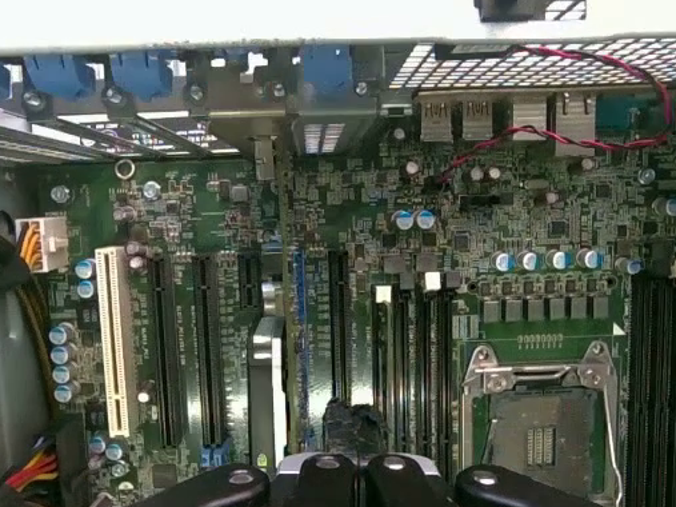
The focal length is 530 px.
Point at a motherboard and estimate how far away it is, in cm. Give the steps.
Pixel: (226, 302)
Opposite edges: (52, 319), (629, 308)
Apparent size = sqrt((629 - 52)^2 + (319 - 308)^2) = 577 px
Physical size: about 27.2 cm
Distance from the camera = focal length * physical size / apparent size = 530 * 27.2 / 577 = 25.0 cm
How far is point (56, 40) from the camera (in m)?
0.089
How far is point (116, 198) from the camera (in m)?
0.239
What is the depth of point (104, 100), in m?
0.129
